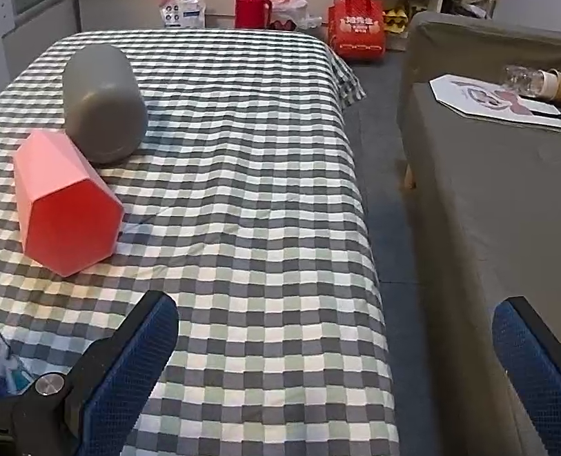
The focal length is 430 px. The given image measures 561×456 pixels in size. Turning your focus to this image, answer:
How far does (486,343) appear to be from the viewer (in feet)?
1.513

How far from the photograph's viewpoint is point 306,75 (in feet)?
1.469

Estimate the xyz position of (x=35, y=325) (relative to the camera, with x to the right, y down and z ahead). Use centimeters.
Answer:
(-14.7, 6.1, 21.9)

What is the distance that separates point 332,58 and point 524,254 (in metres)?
0.389

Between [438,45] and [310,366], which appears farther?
[438,45]

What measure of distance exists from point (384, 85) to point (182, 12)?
93.0 centimetres

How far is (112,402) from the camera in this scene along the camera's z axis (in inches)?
3.10

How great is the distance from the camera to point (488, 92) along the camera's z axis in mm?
894

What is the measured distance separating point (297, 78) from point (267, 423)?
358mm

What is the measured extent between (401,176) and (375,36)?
0.812 m

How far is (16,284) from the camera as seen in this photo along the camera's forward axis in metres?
0.238

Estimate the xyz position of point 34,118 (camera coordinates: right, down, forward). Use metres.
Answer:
(-0.256, -0.102, 0.374)

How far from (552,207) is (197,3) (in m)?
1.624

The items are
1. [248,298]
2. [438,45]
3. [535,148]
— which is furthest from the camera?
[438,45]

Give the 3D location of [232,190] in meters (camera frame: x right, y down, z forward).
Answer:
(-0.034, -0.027, 0.304)

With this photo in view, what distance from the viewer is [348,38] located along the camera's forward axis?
5.208 ft

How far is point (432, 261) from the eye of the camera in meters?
0.683

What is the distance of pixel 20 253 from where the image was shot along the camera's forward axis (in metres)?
0.255

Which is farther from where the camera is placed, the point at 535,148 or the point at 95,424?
the point at 535,148

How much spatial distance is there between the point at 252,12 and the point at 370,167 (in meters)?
0.788

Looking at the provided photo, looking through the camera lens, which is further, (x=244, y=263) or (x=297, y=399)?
(x=244, y=263)

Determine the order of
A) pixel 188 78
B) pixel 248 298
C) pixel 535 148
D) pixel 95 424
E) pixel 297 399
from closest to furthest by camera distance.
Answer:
pixel 95 424
pixel 297 399
pixel 248 298
pixel 188 78
pixel 535 148

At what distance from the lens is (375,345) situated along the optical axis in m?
0.225
